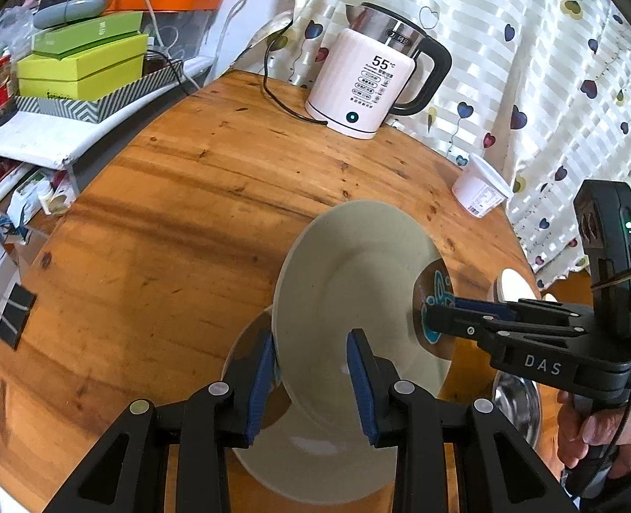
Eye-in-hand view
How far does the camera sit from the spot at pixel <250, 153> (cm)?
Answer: roughly 30.4 centimeters
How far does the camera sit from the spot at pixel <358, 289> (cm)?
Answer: roughly 16.1 centimeters
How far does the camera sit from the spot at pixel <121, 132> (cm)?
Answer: roughly 31.0 centimeters
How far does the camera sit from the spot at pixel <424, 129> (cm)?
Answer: roughly 58.2 centimeters
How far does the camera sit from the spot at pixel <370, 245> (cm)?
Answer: roughly 17.1 centimeters
